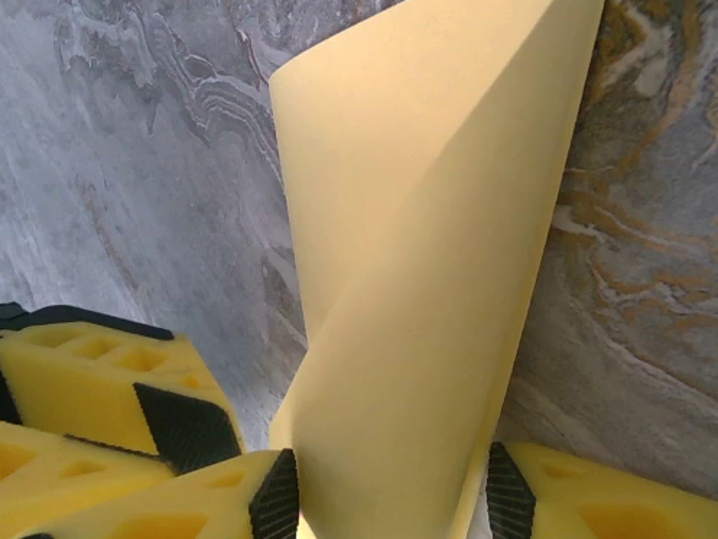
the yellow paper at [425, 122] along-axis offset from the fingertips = 2.0 centimetres
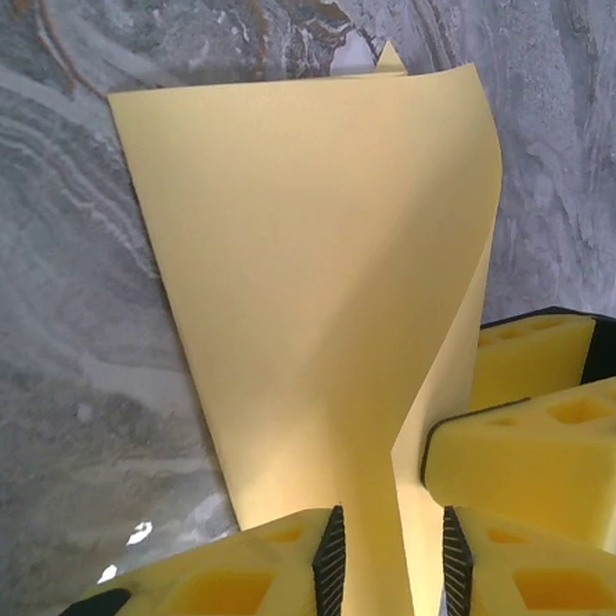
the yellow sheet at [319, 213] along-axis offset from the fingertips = 4.1 centimetres
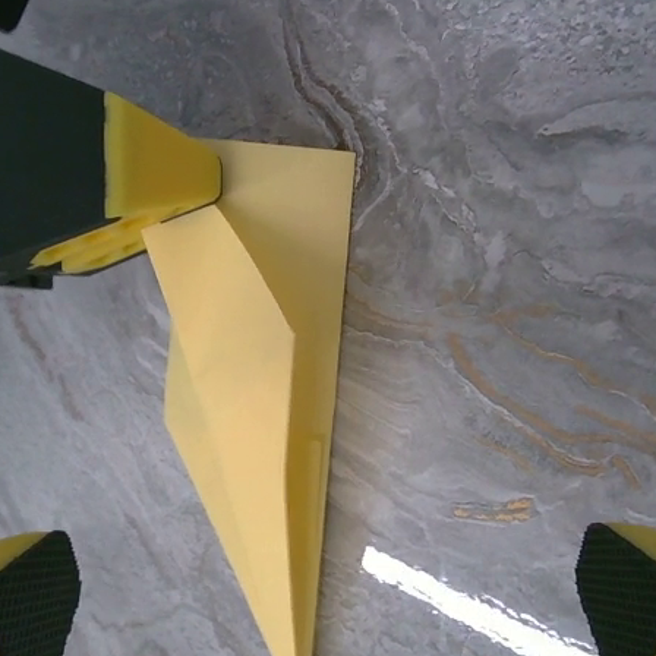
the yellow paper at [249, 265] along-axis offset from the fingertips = 11.2 centimetres
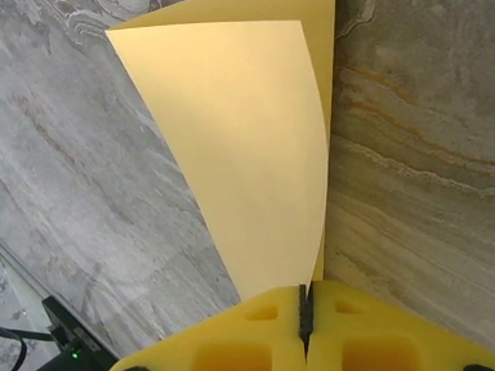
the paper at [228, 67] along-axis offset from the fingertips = 4.5 centimetres
